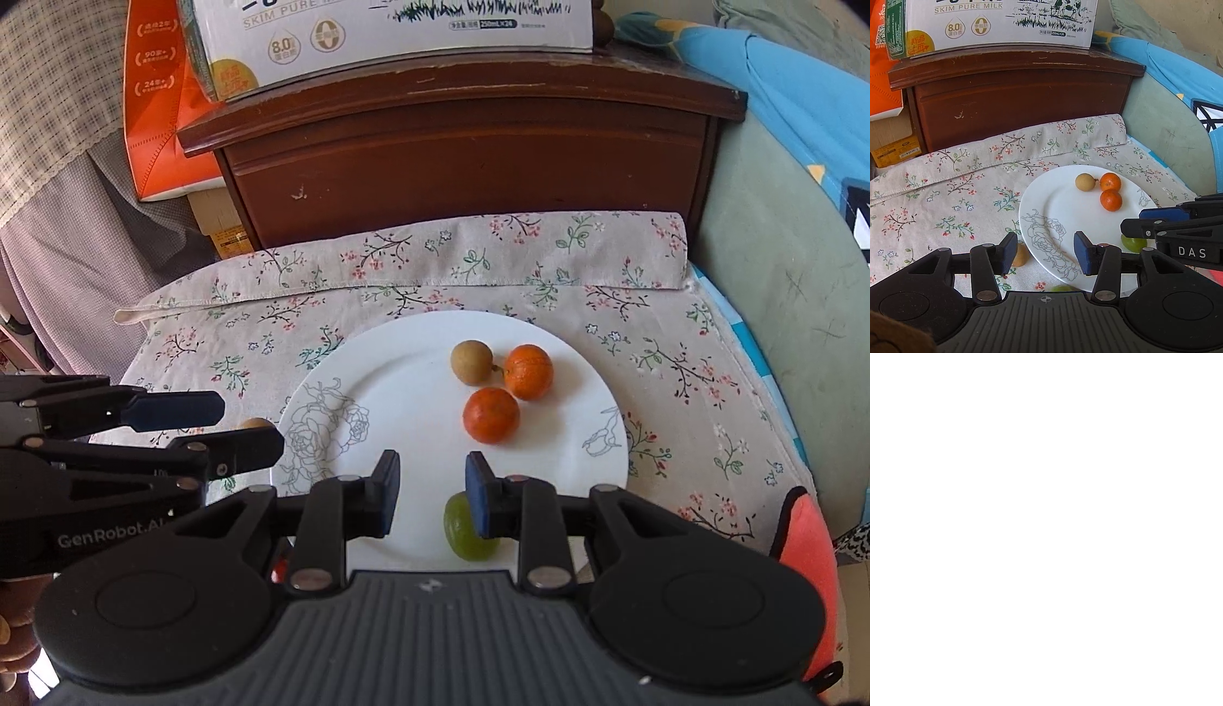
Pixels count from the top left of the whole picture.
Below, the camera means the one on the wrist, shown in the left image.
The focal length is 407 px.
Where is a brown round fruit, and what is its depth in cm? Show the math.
Position in the image: (471, 362)
Edges: (471, 340), (471, 386)
Size in the image = 386 - 340 = 46 px
Real size ≈ 2.8 cm
Depth = focal length * real size / size in the image = 407 * 2.8 / 46 = 24.8 cm
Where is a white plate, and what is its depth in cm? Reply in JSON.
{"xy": [413, 401], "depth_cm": 25.5}
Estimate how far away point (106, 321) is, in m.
0.47
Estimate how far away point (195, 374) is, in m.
0.30
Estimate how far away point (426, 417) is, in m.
0.25
